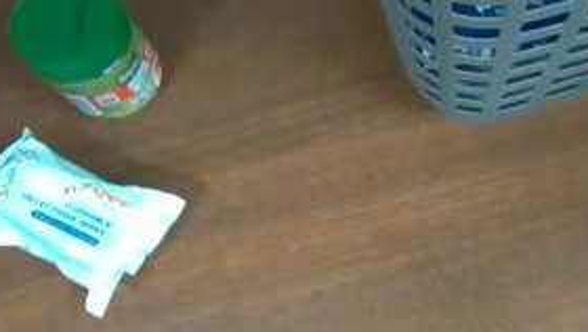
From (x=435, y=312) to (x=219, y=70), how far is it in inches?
9.21

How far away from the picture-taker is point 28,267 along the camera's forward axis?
0.493m

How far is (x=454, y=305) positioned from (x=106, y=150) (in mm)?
264

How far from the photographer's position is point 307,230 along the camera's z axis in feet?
1.523

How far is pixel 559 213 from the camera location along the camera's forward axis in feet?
1.422

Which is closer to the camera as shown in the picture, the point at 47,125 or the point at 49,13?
the point at 49,13

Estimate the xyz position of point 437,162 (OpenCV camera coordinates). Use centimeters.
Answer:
(9.9, -0.2, 46.2)

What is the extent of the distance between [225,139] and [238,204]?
0.049 meters

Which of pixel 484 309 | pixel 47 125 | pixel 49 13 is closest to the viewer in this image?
pixel 484 309

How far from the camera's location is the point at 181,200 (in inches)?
18.45

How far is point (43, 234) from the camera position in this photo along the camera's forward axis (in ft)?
1.526

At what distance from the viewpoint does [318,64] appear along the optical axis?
0.506m

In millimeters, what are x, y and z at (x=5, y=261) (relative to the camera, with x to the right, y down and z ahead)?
(-183, 62, 498)

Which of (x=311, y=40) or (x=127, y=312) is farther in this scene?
(x=311, y=40)

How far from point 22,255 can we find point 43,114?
4.01 inches

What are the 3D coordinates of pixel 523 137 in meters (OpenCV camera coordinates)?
(0.160, -0.020, 0.456)

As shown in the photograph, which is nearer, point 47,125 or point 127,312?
point 127,312

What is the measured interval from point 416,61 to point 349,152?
0.110 m

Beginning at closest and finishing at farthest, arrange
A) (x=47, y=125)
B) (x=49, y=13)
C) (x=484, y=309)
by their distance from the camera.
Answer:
(x=484, y=309) → (x=49, y=13) → (x=47, y=125)

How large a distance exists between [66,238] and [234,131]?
12.5 cm

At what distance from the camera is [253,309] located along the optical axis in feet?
1.487

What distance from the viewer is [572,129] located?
0.451m

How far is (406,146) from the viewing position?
0.471m
